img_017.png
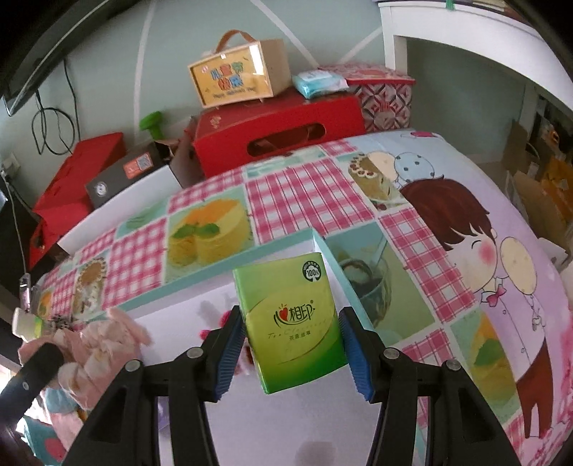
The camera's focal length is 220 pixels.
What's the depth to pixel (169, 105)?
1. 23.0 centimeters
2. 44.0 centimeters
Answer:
2
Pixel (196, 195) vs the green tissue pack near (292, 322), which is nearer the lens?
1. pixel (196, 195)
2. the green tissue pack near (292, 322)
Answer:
2
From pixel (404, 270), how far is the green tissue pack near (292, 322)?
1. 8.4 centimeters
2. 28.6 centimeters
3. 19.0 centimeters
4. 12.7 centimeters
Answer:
4
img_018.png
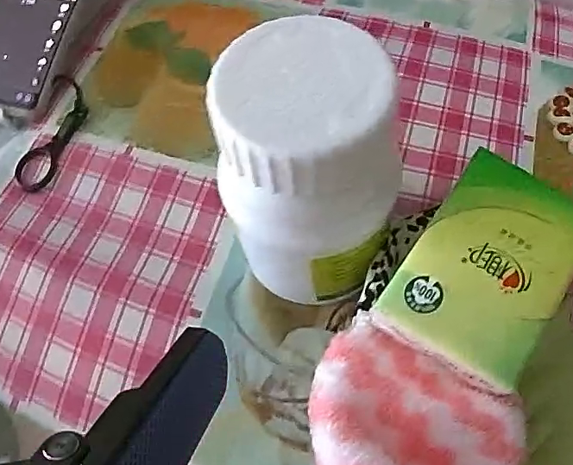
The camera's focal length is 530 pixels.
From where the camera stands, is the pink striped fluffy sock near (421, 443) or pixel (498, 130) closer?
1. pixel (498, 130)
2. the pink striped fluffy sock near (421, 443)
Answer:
2
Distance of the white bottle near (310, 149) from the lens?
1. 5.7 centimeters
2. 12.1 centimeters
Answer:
2
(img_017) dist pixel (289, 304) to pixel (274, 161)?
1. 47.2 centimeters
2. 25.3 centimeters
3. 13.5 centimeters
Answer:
2
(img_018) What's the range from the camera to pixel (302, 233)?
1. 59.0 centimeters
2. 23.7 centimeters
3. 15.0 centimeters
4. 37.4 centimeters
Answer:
3
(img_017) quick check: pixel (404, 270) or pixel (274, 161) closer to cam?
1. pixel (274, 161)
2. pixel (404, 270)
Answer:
2
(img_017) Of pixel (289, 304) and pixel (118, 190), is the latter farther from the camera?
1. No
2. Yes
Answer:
2
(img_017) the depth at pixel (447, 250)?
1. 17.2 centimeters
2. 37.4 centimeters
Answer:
1
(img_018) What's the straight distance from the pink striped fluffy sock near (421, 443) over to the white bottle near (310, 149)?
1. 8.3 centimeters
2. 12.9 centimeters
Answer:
1
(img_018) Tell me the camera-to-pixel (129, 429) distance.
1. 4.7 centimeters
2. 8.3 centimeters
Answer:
2
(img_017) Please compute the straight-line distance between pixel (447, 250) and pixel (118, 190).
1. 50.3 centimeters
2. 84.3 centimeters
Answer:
1
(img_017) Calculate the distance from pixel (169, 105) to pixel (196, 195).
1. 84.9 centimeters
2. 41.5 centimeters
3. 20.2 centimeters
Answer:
2
